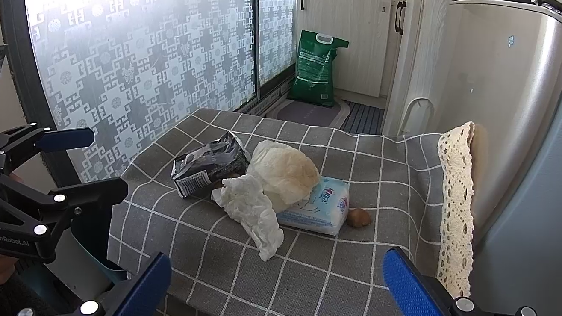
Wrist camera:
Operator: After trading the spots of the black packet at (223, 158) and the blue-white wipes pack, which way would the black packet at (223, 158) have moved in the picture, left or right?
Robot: right
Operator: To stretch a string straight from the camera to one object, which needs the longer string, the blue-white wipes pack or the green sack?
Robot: the green sack
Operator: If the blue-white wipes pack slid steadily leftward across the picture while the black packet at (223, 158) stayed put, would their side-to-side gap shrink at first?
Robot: yes
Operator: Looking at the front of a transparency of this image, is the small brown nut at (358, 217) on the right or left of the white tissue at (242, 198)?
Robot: right
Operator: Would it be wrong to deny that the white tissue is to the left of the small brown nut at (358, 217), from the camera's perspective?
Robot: yes
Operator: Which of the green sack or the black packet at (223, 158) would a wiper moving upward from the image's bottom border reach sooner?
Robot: the black packet
